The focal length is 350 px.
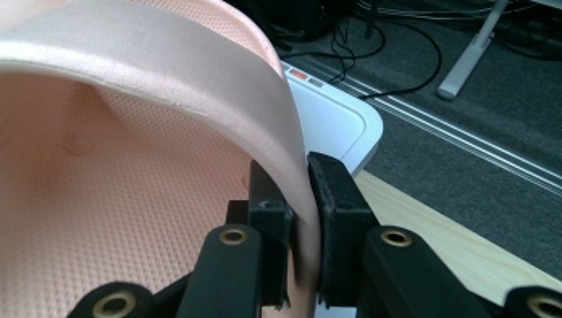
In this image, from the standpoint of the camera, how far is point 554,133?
131.3 centimetres

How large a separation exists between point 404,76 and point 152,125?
58.25 inches

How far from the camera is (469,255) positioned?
36.1 cm

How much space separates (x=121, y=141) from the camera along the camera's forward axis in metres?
0.15

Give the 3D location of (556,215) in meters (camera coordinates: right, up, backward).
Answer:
(0.842, -0.173, -1.130)

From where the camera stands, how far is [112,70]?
0.207 ft

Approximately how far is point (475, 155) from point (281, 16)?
982 millimetres

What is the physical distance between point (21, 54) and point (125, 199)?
0.08m

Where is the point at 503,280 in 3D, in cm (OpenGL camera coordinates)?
(21.0, -11.5, -34.7)

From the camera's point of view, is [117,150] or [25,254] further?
[117,150]

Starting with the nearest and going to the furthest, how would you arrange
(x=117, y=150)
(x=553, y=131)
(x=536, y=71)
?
(x=117, y=150), (x=553, y=131), (x=536, y=71)

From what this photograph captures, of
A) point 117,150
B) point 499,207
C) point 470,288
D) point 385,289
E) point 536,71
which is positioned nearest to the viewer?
point 385,289

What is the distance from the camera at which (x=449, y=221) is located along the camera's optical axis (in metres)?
0.38

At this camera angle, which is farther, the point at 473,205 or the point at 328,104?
the point at 473,205

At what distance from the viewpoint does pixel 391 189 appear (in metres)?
0.41

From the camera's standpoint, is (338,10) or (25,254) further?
(338,10)

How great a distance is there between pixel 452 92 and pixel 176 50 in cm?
148.9

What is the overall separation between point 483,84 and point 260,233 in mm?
1634

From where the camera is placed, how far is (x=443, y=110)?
4.510 feet

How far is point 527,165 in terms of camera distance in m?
1.23

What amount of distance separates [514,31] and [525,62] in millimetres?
212

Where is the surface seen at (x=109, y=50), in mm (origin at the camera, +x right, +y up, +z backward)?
(-34, 21, -66)

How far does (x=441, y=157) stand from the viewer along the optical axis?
1.25m
